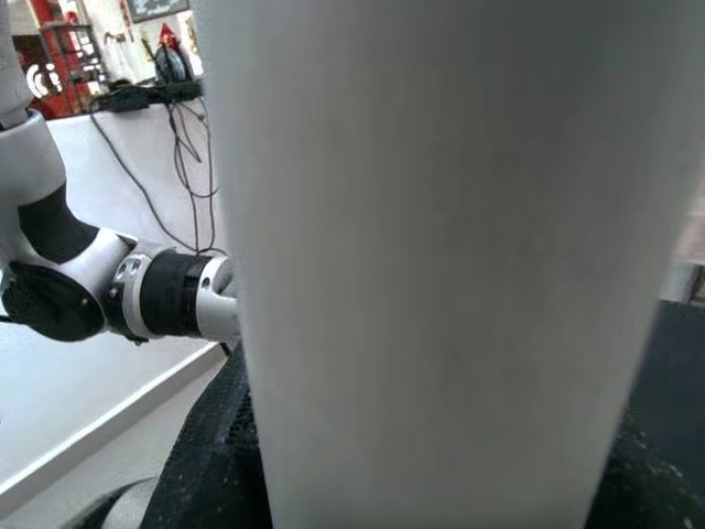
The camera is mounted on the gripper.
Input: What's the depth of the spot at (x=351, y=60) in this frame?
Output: 0.044 metres
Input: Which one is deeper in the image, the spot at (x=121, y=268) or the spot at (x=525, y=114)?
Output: The spot at (x=121, y=268)
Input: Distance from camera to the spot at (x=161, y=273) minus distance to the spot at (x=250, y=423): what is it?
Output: 0.242 metres
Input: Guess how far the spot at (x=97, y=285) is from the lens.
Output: 0.306 metres
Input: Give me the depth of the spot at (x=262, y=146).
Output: 0.051 metres
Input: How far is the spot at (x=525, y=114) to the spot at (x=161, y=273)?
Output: 0.307 metres
